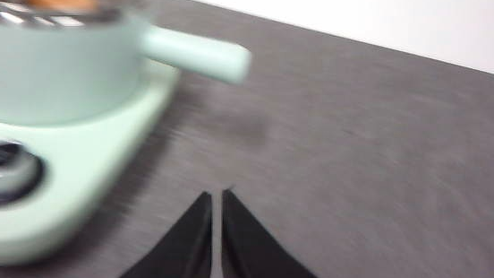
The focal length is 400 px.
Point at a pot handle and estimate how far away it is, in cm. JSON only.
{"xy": [222, 60], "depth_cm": 30.6}
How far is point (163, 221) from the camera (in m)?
0.31
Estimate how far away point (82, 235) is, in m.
0.29
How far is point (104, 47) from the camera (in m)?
0.28
